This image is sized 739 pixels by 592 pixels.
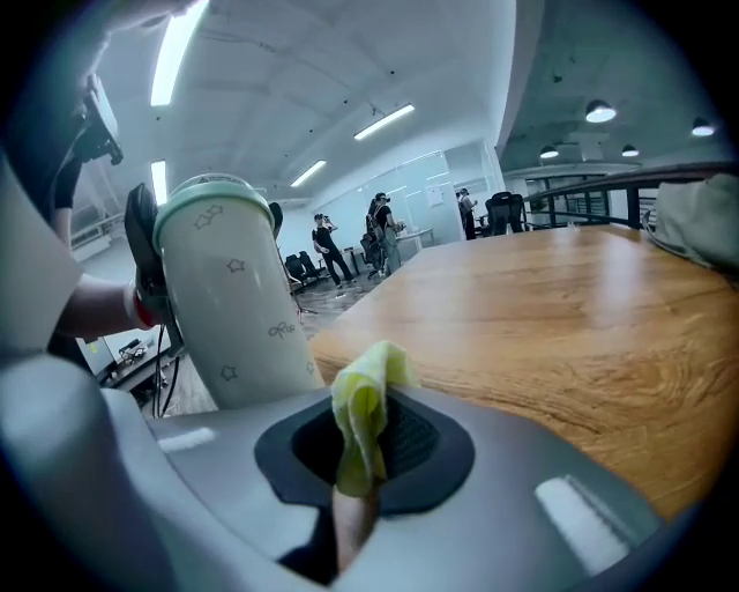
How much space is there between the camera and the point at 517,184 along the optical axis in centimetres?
414.3

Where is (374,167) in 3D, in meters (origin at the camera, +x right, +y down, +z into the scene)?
(0.100, -3.089, 3.679)

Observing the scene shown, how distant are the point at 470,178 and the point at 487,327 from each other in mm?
4943

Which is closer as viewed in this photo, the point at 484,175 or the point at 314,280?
the point at 484,175

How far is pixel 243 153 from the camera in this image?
8.586 ft

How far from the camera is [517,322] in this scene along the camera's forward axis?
168 mm

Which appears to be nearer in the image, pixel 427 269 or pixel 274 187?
pixel 427 269

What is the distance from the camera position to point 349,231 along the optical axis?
4.709 metres

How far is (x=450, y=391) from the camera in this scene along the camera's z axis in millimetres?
126

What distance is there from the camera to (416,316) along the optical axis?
26.3cm

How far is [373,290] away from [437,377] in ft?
1.041

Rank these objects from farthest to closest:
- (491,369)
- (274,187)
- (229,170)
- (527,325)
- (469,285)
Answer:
(274,187) → (229,170) → (469,285) → (527,325) → (491,369)

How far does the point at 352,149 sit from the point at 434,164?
2.089 meters

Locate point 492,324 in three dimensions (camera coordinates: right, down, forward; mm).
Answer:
(146, 36, 183)

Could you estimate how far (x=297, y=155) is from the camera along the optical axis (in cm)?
349.4

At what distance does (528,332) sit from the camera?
14.7cm

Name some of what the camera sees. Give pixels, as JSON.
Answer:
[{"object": "cloth", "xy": [364, 405]}]

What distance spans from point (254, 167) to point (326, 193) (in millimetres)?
2057
